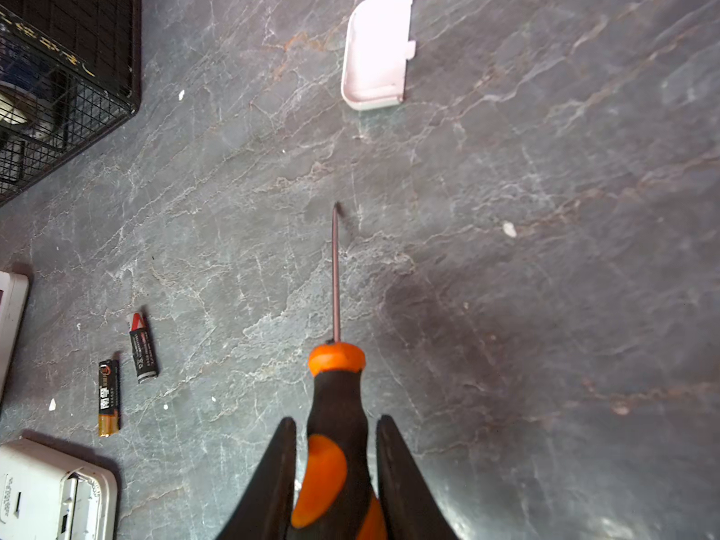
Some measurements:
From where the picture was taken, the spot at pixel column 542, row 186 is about 12.3 centimeters away.
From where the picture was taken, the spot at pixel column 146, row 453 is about 17.4 centimeters away.
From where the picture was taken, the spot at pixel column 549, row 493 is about 11.1 centimeters away.
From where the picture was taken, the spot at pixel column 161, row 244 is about 19.4 centimeters away.
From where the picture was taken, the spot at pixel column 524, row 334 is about 11.9 centimeters away.
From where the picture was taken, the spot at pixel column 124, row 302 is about 20.0 centimeters away.
